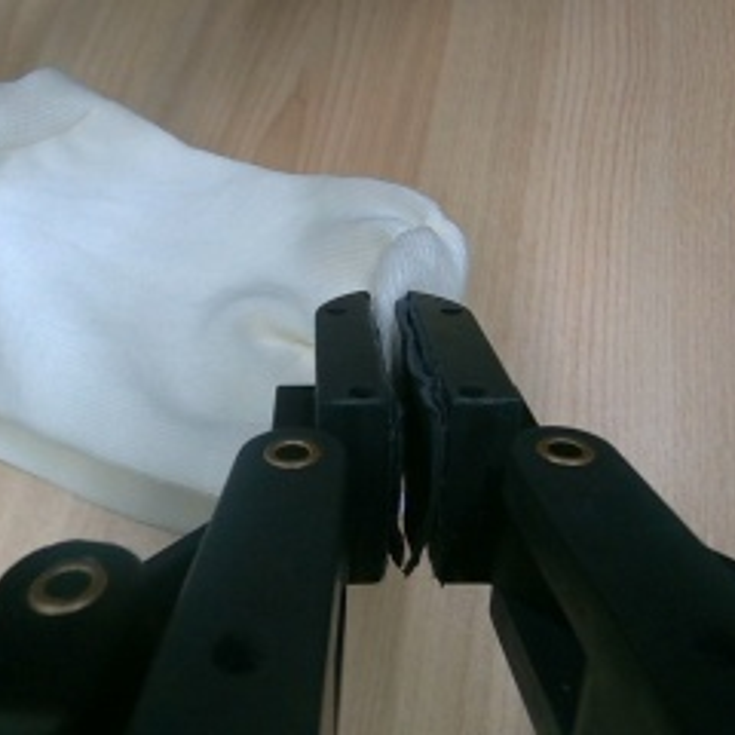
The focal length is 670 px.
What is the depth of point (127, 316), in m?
0.143
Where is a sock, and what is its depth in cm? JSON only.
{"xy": [38, 280], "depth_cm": 14.8}
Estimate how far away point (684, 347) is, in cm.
14.4
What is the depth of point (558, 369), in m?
0.146
